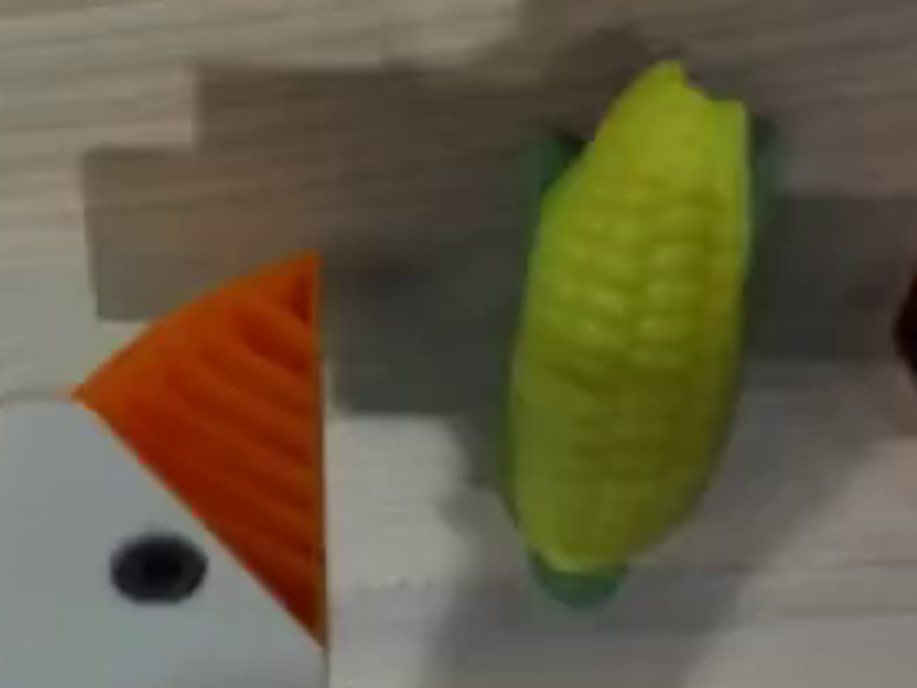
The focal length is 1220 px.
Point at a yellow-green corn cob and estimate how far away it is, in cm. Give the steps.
Position in the image: (629, 350)
Opposite edges: (525, 303), (741, 339)
Span in the image = √((741 − 525)² + (339 − 303)²) = 219 px
True span ≈ 3.0 cm
Distance = focal length × true span ÷ span in the image = 1220 × 3.0 ÷ 219 = 16.7 cm
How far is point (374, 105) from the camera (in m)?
0.183
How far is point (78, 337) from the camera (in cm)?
20.7
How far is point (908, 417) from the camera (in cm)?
20.7
